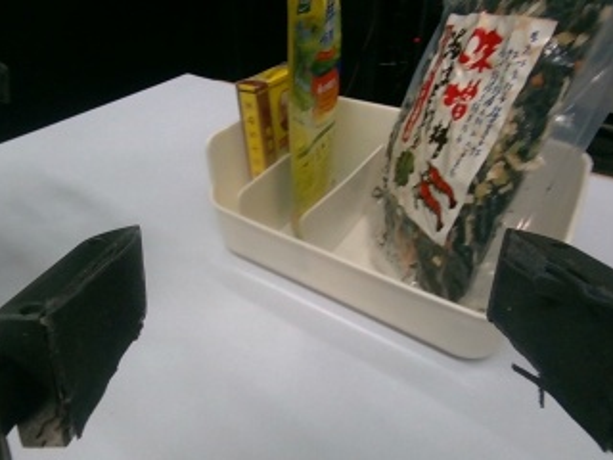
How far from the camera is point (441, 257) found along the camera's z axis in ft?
0.804

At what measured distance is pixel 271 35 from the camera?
5.036 ft

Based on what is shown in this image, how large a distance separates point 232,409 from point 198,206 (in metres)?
0.212

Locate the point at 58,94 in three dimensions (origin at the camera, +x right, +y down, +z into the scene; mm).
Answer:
(-681, -371, 1088)

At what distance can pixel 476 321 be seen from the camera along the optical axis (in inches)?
9.08

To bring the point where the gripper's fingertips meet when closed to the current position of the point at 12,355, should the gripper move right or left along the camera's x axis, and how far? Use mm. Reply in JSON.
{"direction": "left", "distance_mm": 44}

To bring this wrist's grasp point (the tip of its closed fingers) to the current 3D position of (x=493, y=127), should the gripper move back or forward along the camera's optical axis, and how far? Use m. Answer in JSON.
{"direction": "forward", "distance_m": 0.104}

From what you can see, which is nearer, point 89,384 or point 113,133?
point 89,384

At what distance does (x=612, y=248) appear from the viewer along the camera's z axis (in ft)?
1.126

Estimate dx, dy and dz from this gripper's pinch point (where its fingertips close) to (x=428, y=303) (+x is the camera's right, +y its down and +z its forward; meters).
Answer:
(0.068, 0.036, 0.129)

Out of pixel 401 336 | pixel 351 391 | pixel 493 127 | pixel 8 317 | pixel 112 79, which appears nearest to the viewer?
pixel 8 317

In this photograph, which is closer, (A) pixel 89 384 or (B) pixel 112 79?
(A) pixel 89 384

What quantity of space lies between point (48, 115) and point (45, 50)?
0.165 meters

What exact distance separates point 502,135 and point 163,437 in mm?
237

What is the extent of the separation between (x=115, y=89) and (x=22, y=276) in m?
1.106

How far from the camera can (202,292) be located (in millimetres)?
306

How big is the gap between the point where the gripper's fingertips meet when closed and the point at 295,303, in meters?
0.192

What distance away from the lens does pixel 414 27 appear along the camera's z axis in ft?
5.556

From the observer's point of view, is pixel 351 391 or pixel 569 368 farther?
pixel 351 391

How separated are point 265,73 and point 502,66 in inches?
6.53

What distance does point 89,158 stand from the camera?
0.472m

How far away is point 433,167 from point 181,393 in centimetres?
20.1

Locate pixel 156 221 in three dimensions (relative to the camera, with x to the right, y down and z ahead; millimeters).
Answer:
(-139, -8, 375)

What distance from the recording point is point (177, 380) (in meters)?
0.249

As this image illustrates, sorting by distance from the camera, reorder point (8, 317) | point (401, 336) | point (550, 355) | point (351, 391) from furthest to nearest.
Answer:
point (401, 336) → point (351, 391) → point (550, 355) → point (8, 317)

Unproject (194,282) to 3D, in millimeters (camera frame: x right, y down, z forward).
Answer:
(-86, 40, 314)

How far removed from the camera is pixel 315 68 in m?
0.263
